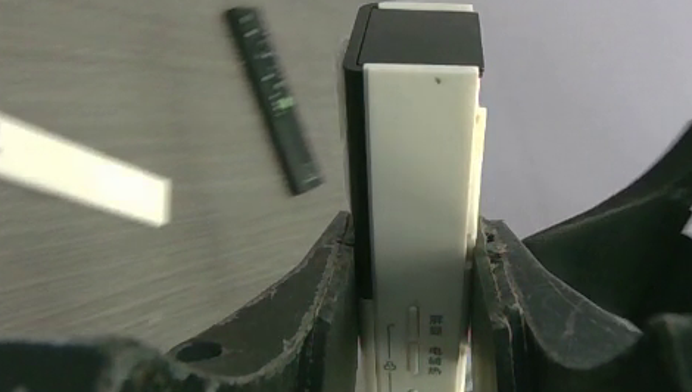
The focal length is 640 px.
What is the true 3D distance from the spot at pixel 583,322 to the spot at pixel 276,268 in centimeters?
39.9
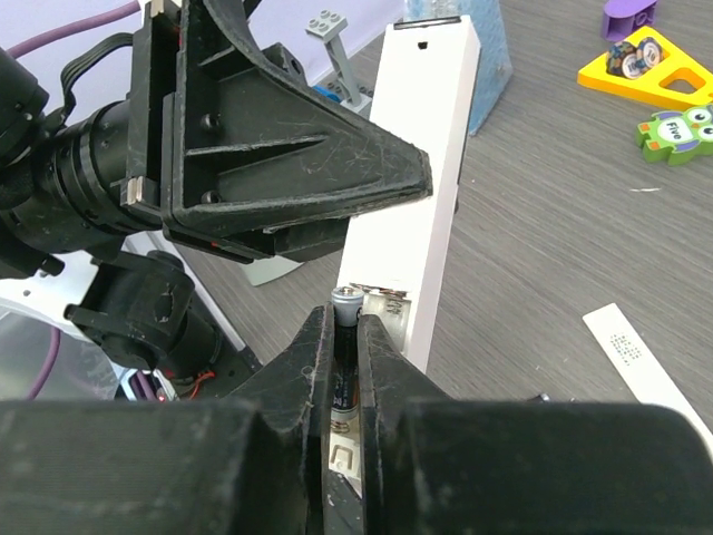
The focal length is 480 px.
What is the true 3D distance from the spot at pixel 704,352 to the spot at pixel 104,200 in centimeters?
41.4
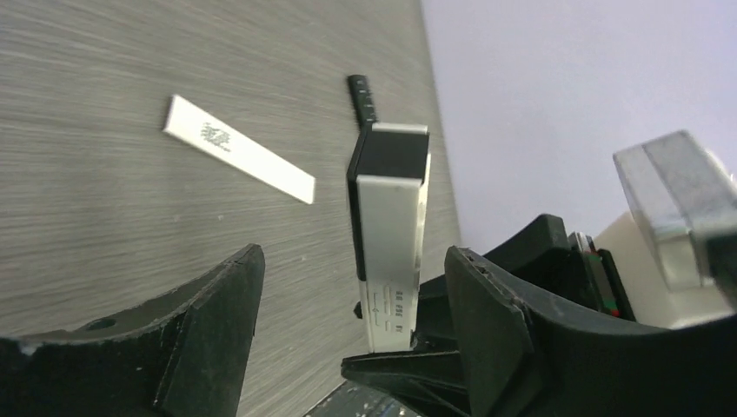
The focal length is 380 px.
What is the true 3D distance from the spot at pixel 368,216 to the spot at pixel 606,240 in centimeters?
11.9
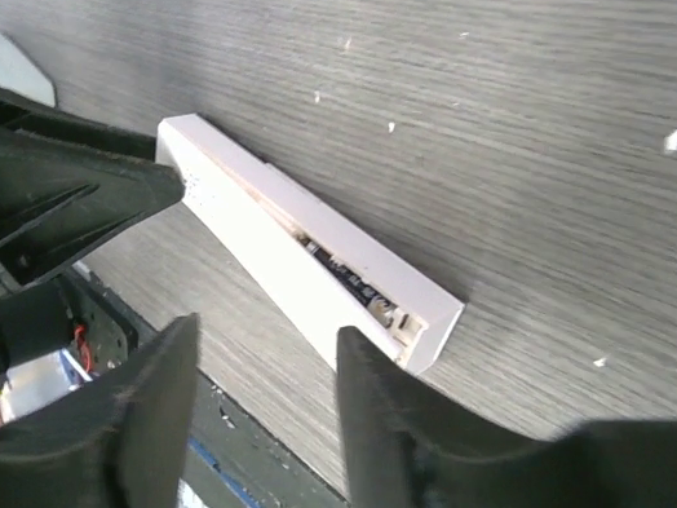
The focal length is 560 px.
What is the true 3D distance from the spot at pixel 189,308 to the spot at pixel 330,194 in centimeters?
14.0
